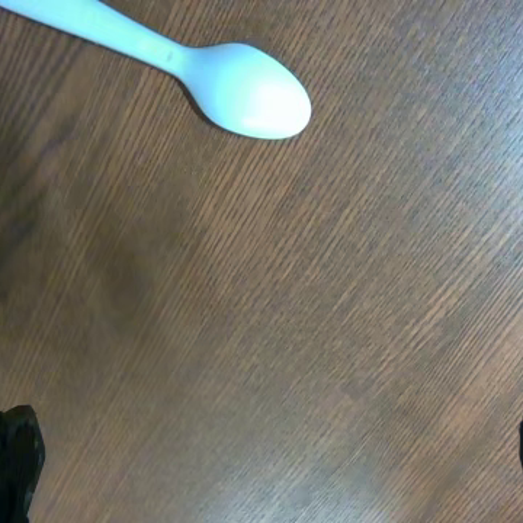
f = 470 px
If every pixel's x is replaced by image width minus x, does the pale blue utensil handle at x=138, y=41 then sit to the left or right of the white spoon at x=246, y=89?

Right

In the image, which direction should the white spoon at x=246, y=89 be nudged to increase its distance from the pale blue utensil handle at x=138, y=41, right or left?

Right

